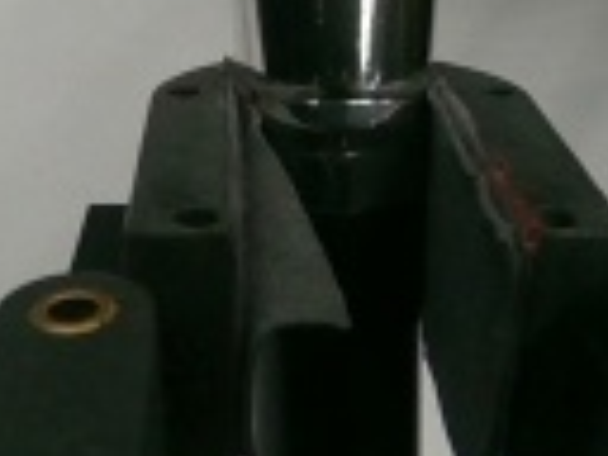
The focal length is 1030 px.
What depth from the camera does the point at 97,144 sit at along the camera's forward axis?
9.45 inches

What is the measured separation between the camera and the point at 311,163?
8.6cm

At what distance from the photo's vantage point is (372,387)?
0.097 metres

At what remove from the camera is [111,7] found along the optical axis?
0.263 meters

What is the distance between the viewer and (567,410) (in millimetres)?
71

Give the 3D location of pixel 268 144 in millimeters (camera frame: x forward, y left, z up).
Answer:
(85, 3, 7)

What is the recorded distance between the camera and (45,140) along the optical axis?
0.238 metres

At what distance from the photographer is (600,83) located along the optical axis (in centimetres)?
28.0

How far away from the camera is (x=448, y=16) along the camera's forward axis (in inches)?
11.15

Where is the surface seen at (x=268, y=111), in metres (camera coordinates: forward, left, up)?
(0.086, 0.003, 0.010)

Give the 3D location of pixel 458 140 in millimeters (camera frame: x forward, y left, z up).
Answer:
(81, -12, 7)

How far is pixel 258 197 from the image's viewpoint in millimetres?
82
